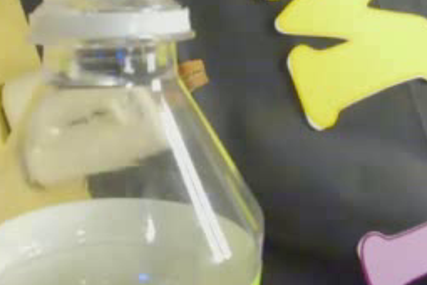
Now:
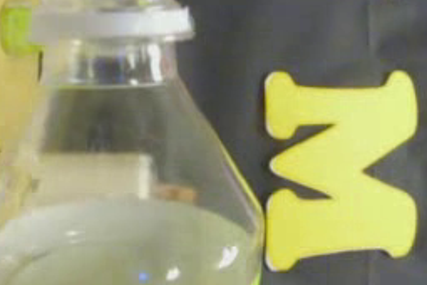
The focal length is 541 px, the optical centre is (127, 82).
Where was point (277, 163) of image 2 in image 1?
[281, 22]
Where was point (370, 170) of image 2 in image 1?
[375, 2]
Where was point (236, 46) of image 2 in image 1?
out of view
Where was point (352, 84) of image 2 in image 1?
out of view
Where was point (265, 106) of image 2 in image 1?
out of view
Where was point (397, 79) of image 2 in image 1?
out of view
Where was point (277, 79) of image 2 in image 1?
out of view
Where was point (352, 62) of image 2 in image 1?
out of view
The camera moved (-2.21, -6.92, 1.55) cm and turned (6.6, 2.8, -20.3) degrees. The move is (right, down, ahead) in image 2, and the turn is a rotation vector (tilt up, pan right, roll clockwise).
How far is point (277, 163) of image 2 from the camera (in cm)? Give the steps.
Same point in image 1: (281, 22)
Lens distortion: too large to triangulate
Estimated depth ≈ 83.7 cm
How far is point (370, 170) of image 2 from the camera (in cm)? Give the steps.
Same point in image 1: (375, 2)
Lens distortion: too large to triangulate
Estimated depth ≈ 83.5 cm
